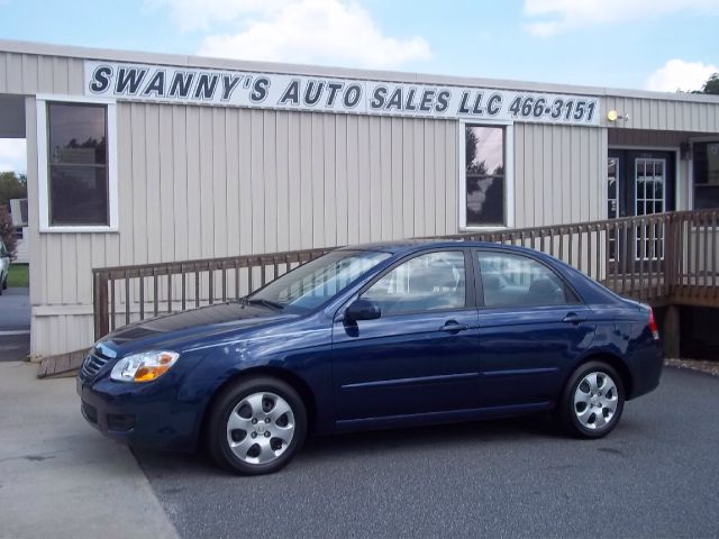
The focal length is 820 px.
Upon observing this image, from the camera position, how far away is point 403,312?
19.4ft

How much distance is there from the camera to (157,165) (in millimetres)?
10391

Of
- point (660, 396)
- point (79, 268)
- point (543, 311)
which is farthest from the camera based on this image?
point (79, 268)

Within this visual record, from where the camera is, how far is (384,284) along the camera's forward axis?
595 centimetres

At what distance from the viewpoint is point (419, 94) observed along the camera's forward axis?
1151 centimetres

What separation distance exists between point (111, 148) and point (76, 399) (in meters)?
3.58

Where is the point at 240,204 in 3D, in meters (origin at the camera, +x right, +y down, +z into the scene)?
(-1.56, -0.85, 10.80)

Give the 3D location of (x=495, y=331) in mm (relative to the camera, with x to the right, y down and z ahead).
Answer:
(1012, 462, 6098)

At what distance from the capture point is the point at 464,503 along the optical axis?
4941mm

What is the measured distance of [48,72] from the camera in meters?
9.80

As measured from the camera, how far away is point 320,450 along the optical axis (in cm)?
612

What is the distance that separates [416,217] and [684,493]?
6987mm

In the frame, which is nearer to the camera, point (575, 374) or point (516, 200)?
point (575, 374)

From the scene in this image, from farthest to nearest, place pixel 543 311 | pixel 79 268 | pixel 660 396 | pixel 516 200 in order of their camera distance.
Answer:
pixel 516 200, pixel 79 268, pixel 660 396, pixel 543 311

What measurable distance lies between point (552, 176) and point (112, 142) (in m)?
6.41

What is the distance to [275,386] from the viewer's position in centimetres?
543

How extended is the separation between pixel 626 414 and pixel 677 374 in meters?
2.72

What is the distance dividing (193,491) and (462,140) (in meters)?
7.88

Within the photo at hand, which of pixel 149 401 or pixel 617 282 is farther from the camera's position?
pixel 617 282

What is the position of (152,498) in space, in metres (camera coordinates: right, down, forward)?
(-1.27, 1.40, 5.05)

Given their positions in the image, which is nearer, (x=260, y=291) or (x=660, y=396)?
(x=260, y=291)

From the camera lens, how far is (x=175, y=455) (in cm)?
593

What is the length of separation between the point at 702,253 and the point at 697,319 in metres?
1.39
